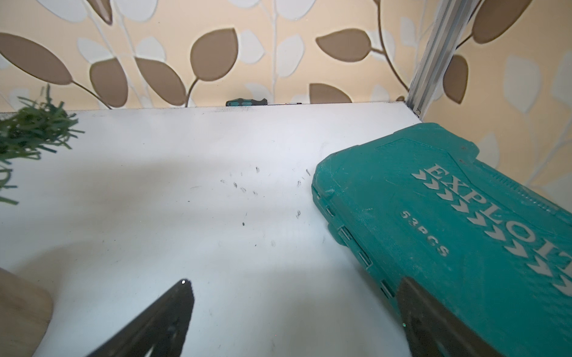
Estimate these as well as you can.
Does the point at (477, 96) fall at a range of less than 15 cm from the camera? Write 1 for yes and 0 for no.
0
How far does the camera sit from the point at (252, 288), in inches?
7 in
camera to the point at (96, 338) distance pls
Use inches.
6 in
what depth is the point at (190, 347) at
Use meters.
0.16 m
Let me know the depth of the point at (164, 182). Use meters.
0.28 m
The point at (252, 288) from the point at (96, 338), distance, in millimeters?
122 mm
